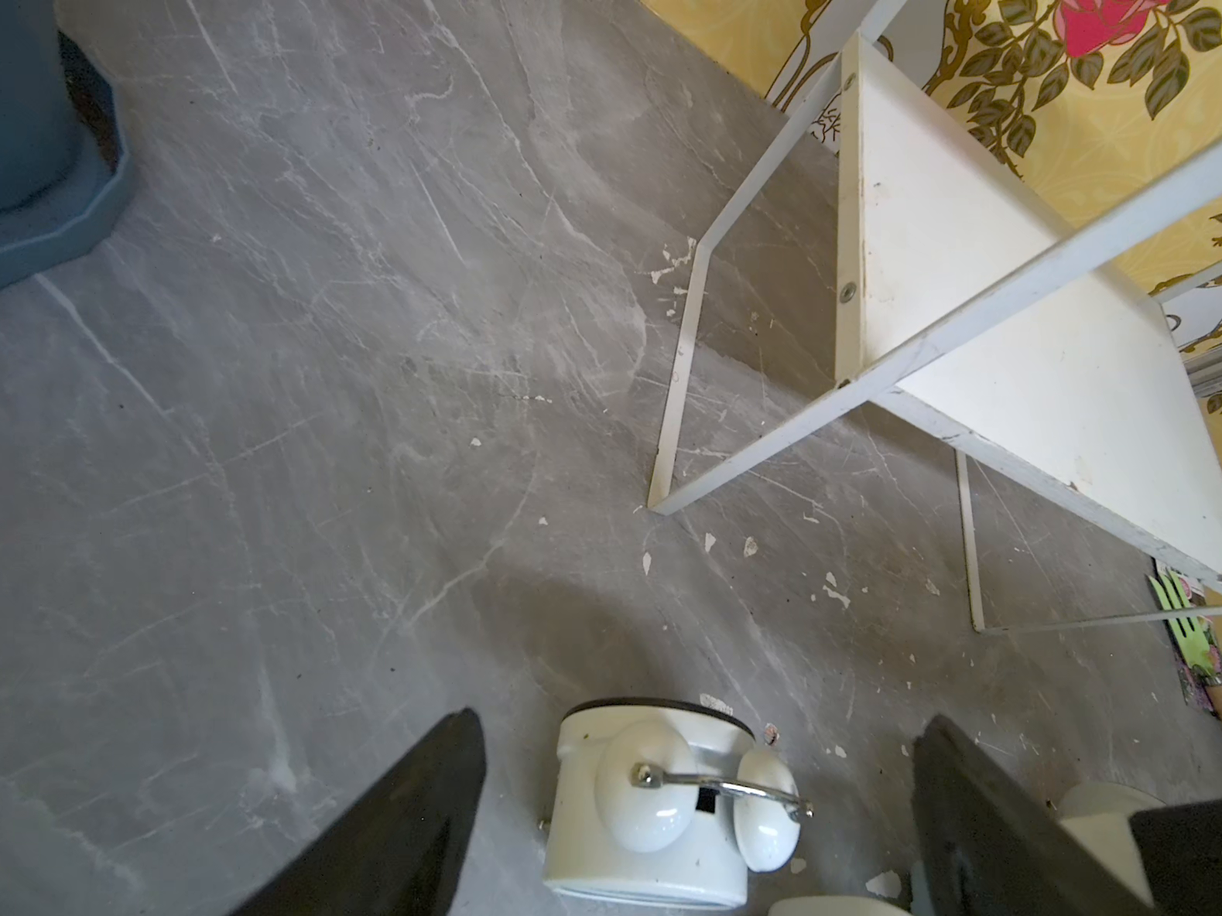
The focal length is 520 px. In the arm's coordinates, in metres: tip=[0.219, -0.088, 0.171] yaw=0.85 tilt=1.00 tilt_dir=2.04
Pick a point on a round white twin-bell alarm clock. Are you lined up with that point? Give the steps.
Round white twin-bell alarm clock: at (680, 807)
Going straight down, the gripper lands at: (501, 719)
Offset right in the picture ≈ 0.038 m
Offset up in the picture ≈ -0.022 m
Picture right, in the arm's axes = (cos(yaw), sin(yaw)) = (cos(0.85), sin(0.85)) = (0.660, 0.751)
Picture up, in the arm's axes = (-sin(yaw), cos(yaw)) = (-0.751, 0.660)
Move = offset right × picture right + offset up × picture up = 0.038 × (0.660, 0.751) + (-0.022) × (-0.751, 0.660) = (0.042, 0.014) m
Goal = tip + move = (0.219, -0.088) + (0.042, 0.014) = (0.261, -0.074) m
Length of the move = √(0.042² + 0.014²) = 0.044 m
Lined up (within 0.02 m)? 0.044 ≥ 0.02, so no
